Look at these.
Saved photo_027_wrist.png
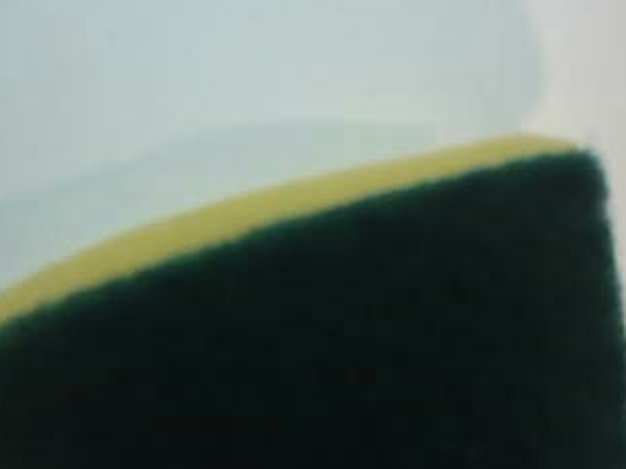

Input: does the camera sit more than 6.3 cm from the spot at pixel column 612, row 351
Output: Yes
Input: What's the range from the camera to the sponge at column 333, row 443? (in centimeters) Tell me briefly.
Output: I'd estimate 8.2 cm.
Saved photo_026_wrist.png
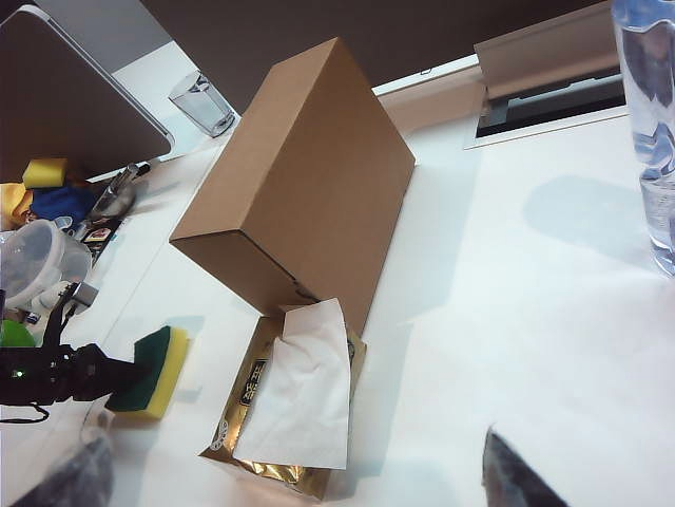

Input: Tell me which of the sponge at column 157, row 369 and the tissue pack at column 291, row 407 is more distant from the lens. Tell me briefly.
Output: The sponge is deeper.
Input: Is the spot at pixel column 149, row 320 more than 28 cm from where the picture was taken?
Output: Yes
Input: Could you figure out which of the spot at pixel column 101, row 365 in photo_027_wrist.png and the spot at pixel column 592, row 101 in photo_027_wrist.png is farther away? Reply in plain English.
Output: The spot at pixel column 592, row 101 in photo_027_wrist.png, I'd say.
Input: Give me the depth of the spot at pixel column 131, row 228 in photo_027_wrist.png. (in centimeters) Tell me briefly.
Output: It's roughly 10.2 cm from the lens.
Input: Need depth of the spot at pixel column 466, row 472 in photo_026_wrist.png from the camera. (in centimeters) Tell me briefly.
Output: About 33.7 cm.
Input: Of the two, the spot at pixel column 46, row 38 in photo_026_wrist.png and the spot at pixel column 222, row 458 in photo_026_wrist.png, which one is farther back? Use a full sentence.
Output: The more distant is the spot at pixel column 46, row 38 in photo_026_wrist.png.
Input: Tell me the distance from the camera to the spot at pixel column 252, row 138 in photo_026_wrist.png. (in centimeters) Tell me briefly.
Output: Estimated at 42.9 cm.
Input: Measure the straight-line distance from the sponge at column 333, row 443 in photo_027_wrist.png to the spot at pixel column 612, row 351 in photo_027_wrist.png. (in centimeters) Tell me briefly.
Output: 3.5 cm or so.
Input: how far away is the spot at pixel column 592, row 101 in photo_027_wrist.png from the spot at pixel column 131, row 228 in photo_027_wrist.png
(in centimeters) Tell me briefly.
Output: 6.1 cm
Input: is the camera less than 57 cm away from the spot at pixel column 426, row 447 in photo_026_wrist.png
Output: Yes
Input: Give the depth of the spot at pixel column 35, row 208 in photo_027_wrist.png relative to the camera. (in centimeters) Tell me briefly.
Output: Maybe 9.9 cm.
